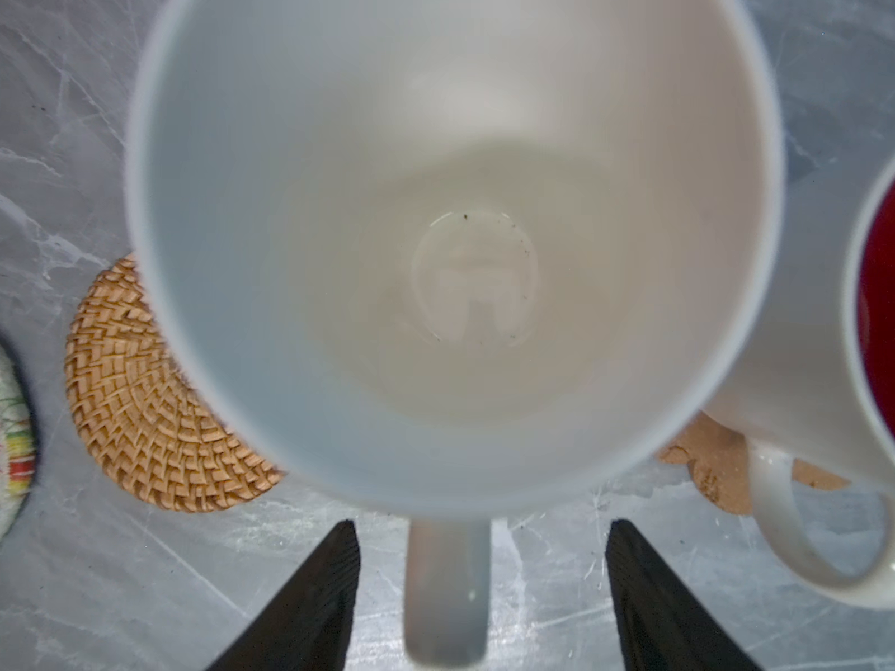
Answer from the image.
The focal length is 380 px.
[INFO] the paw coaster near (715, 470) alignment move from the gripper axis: Right 9.4 centimetres; down 3.1 centimetres.
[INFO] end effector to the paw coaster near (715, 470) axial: 5.0 centimetres.
